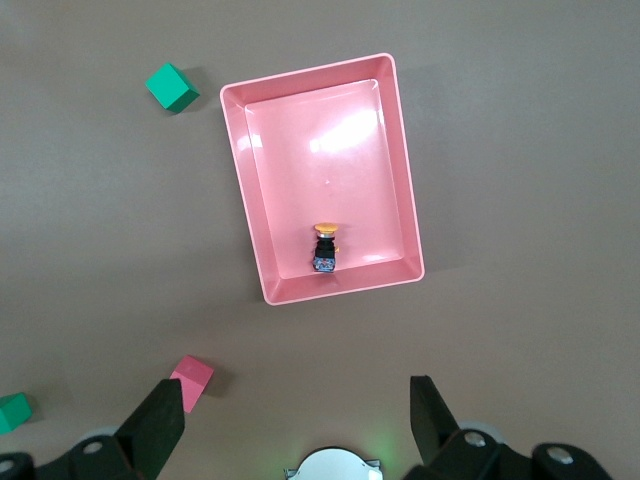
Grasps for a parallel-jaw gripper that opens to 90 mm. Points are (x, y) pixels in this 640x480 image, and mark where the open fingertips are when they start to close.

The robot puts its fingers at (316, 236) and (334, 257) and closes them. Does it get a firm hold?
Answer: No

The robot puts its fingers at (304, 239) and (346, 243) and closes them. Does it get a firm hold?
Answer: Yes

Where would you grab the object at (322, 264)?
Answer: [[310, 245], [340, 247]]

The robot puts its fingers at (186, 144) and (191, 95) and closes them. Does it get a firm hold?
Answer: No

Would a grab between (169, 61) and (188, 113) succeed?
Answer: Yes

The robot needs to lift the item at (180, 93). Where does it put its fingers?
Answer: [[156, 67], [194, 111]]

